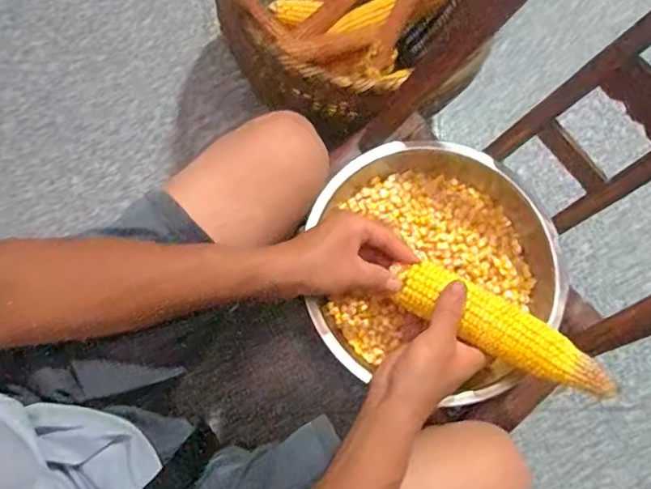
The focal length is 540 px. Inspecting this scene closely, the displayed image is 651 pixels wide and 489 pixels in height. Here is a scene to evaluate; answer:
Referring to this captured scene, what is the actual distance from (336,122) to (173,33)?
1.659ft

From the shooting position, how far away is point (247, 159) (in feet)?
1.684

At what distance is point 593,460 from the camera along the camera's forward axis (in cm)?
88.2

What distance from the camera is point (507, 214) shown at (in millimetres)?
628

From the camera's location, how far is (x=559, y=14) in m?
1.075

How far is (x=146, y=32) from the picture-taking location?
41.26 inches

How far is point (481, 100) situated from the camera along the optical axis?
102.1cm

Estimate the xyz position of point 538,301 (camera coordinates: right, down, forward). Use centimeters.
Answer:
(23.9, 6.4, 61.2)

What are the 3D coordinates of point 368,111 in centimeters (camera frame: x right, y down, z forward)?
(5.6, -17.3, 70.5)

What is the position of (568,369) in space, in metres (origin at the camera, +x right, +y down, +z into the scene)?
(0.214, 0.110, 0.479)

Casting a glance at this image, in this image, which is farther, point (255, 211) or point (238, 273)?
point (255, 211)

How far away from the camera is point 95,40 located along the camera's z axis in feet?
3.417

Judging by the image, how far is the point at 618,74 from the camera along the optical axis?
1.531 feet

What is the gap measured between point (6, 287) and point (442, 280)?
1.183ft

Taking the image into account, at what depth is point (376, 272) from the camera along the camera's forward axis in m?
0.499

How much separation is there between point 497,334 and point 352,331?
0.154 metres

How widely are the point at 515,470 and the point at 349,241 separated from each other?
0.250m

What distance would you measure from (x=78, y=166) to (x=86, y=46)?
24.5cm

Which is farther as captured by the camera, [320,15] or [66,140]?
[66,140]

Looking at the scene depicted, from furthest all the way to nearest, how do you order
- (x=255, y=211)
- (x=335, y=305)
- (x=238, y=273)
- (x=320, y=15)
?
(x=320, y=15) > (x=335, y=305) > (x=255, y=211) > (x=238, y=273)

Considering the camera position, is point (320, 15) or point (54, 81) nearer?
point (320, 15)

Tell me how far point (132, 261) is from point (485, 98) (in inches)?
31.36

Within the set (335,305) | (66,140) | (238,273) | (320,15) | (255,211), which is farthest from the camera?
(66,140)
